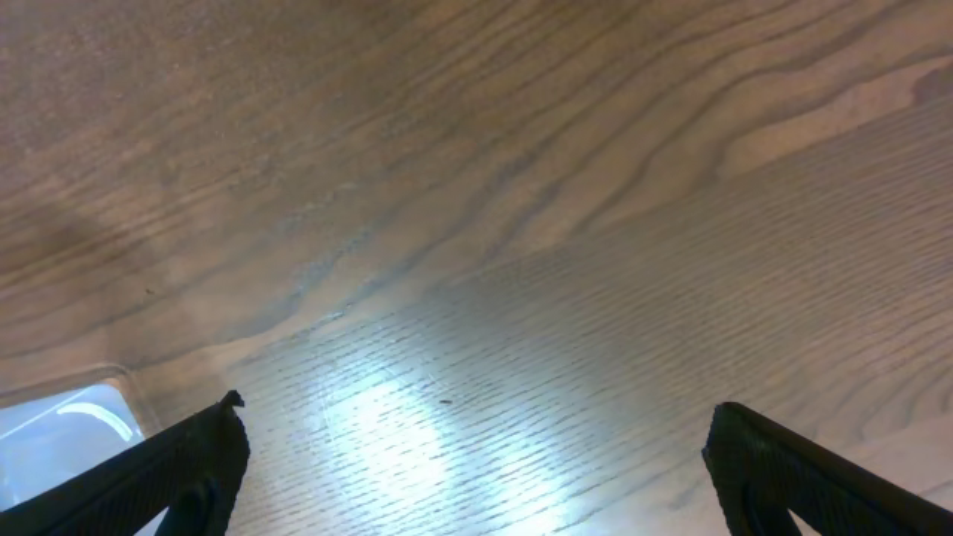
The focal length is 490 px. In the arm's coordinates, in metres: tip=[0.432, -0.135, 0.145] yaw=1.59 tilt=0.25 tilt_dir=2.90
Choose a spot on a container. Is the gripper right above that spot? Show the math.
Container: at (67, 425)
Spot straight below the gripper: (454, 277)
Offset right in the picture ≈ -0.205 m
Offset up in the picture ≈ -0.080 m
Picture right, in the arm's axes = (cos(yaw), sin(yaw)) = (cos(1.59), sin(1.59)) = (-0.019, 1.000)
Picture up, in the arm's axes = (-sin(yaw), cos(yaw)) = (-1.000, -0.019)
Move = offset right × picture right + offset up × picture up = -0.205 × (-0.019, 1.000) + (-0.080) × (-1.000, -0.019) = (0.084, -0.203) m
Goal = tip + move = (0.432, -0.135) + (0.084, -0.203) = (0.516, -0.338) m
Distance to move = √(0.084² + (-0.203)²) = 0.220 m
Lined up (within 0.02 m)? 0.220 ≥ 0.02, so no
